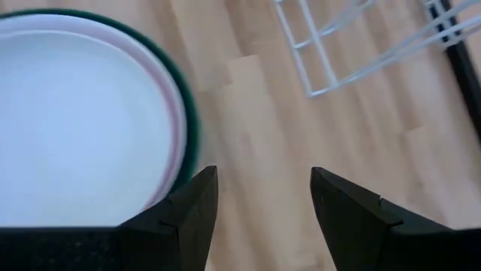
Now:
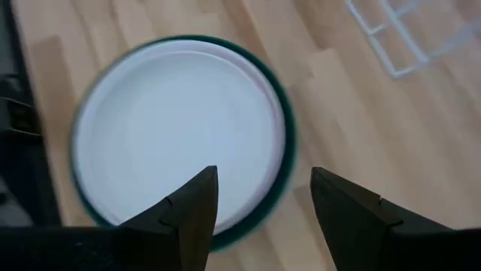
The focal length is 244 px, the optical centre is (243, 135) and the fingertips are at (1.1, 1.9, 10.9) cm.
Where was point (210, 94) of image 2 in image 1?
[100, 88]
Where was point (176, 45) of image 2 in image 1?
[62, 22]
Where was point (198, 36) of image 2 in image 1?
[93, 15]
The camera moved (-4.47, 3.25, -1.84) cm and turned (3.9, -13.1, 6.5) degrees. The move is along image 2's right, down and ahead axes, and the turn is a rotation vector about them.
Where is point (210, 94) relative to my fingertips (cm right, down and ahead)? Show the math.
In image 1: (100, 88)
Lens distortion: small
With the camera's turn undone = (100, 88) rotated by (-3.9, 13.1, -6.5) degrees = (165, 121)
Disparity in x = 165 - 210 = -45 px
Pixels from centre = 165 - 243 = -78 px
Depth = (focal length * move right - pixels from centre * move ahead) / disparity = (244 * (-4.47) - (-78) * (-1.84)) / (-45) = (-1090.68 - 143.52) / (-45) = -1234.2 / (-45) = 27.4 cm
Right of the camera = (x - centre x) * depth / focal length = (210 - 243) * 27.4 / 244 = -3.7 cm
Down from the camera = (y - centre y) * depth / focal length = (94 - 135) * 27.4 / 244 = -4.6 cm
Offset = (right, down, depth) - fingertips = (-3.7, -4.6, 27.4) - (1.1, 1.9, 10.9) = (-4.8, -6.5, 16.5) cm
Between the fingers? no
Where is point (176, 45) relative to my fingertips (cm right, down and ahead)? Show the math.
In image 1: (62, 22)
Lens distortion: small
With the camera's turn undone = (62, 22) rotated by (-3.9, 13.1, -6.5) degrees = (132, 69)
Disparity in x = 132 - 176 = -44 px
Pixels from centre = 132 - 243 = -111 px
Depth = (focal length * move right - pixels from centre * move ahead) / disparity = (244 * (-4.47) - (-111) * (-1.84)) / (-44) = (-1090.68 - 204.24) / (-44) = -1294.92 / (-44) = 29.4 cm
Right of the camera = (x - centre x) * depth / focal length = (176 - 243) * 29.4 / 244 = -8.1 cm
Down from the camera = (y - centre y) * depth / focal length = (45 - 135) * 29.4 / 244 = -10.8 cm
Offset = (right, down, depth) - fingertips = (-8.1, -10.8, 29.4) - (1.1, 1.9, 10.9) = (-9.2, -12.7, 18.5) cm
Between the fingers? no
